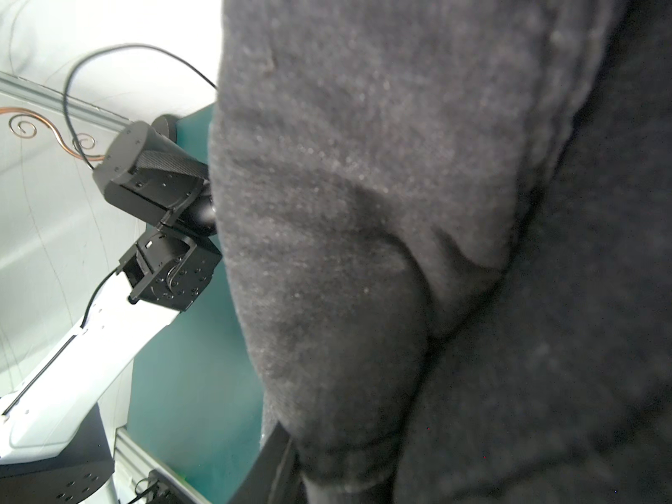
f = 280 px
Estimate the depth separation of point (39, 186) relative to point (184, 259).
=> 0.335m
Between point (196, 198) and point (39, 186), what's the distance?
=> 0.610m
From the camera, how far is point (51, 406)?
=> 0.276m
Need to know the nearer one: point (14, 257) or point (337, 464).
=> point (337, 464)
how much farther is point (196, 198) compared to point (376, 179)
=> 0.229m
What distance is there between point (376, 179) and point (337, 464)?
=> 0.062m
